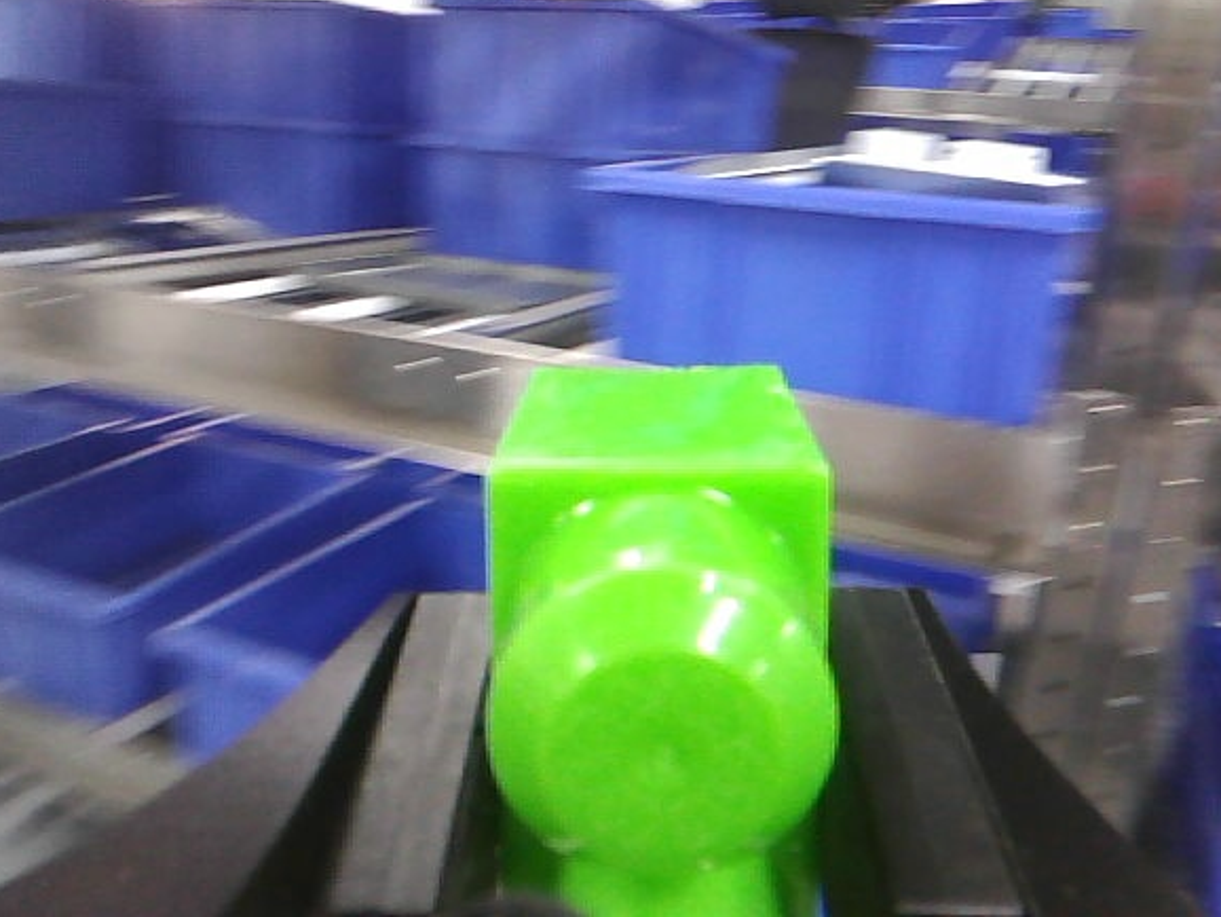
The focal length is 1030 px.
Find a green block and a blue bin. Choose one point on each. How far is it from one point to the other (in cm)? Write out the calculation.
Green block: at (666, 700), depth ≈ 8.5 cm
Blue bin: at (924, 303), depth ≈ 73.0 cm
Offset in the image plane ≈ 21.3 cm
Depth offset = 73.0 − 8.5 = 64.5 cm
Distance = √(offset in the image plane² + depth offset²) = √(21.3² + 64.5²) = 67.9 cm
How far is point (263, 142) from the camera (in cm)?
133.7
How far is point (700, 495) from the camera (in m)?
0.10
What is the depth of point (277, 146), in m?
1.33
